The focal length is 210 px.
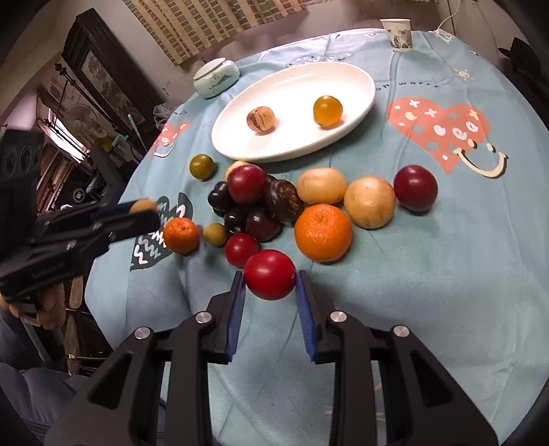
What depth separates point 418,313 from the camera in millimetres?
119

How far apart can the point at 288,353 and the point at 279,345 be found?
0.010m

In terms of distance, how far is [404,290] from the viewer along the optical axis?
0.133 meters

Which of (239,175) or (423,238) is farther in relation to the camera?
(239,175)

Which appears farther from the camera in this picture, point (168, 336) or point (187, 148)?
point (187, 148)

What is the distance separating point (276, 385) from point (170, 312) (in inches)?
5.90

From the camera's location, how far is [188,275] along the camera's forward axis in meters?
0.227

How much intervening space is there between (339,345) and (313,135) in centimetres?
23.9

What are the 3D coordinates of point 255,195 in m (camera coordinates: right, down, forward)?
(-0.015, -0.025, 0.189)

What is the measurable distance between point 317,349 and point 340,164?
0.629 ft

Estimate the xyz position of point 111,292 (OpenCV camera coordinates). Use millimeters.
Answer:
(-290, 124, 284)

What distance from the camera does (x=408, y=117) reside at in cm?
20.1

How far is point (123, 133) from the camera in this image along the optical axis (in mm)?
1493

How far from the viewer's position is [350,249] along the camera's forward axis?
0.169 m

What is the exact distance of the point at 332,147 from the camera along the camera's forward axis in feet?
0.740

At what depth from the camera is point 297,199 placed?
19.1cm

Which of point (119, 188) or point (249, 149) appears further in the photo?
point (119, 188)

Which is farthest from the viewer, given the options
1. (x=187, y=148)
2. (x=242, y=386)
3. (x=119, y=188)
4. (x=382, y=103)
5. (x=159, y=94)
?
(x=119, y=188)

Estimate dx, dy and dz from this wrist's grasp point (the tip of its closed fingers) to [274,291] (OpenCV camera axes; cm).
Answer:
(0.0, 0.1, -1.6)

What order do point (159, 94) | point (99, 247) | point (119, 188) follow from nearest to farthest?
point (99, 247), point (159, 94), point (119, 188)

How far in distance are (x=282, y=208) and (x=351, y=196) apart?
0.059 meters

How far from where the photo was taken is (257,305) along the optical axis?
177mm

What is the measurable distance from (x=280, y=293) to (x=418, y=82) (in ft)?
1.210

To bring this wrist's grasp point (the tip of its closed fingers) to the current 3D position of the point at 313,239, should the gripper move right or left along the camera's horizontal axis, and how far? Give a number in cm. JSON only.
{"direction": "right", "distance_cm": 2.9}

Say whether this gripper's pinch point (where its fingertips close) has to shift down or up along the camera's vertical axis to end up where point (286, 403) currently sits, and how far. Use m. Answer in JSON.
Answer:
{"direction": "down", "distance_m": 0.101}

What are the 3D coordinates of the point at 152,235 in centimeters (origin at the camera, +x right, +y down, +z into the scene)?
(-19.3, 1.9, 30.3)

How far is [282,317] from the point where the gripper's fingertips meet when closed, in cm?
5.4
